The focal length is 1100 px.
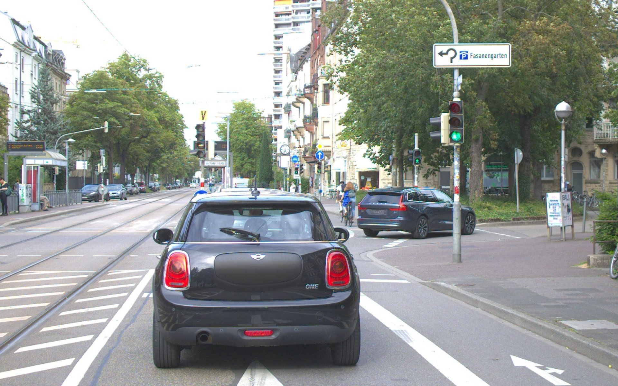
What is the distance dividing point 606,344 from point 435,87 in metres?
32.0

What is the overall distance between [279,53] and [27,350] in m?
46.5

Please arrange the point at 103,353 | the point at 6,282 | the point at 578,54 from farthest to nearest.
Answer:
the point at 578,54, the point at 6,282, the point at 103,353

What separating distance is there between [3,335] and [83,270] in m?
8.36

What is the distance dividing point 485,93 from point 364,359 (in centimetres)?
3313

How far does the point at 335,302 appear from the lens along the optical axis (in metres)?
8.40

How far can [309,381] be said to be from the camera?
861cm

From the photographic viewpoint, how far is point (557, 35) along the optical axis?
41187mm

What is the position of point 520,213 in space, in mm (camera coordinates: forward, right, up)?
(41641, 8082, -926)

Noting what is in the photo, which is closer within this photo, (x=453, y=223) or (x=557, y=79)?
(x=453, y=223)

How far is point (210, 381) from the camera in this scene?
866 centimetres

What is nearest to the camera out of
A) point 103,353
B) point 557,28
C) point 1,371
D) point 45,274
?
point 1,371

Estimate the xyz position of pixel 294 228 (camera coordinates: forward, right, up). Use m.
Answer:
(8.85, -0.10, -0.32)

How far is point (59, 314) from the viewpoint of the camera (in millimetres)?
13374

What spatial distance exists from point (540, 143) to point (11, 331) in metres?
40.2

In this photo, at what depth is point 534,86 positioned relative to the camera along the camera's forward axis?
4314 cm

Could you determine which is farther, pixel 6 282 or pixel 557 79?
pixel 557 79

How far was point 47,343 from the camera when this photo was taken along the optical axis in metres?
10.7

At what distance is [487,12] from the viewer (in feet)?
142

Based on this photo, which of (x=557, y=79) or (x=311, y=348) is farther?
(x=557, y=79)

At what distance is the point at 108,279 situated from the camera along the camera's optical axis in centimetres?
1767

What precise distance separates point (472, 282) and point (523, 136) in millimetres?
32297

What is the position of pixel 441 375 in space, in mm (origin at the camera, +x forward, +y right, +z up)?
(8880, 1084, -1492)
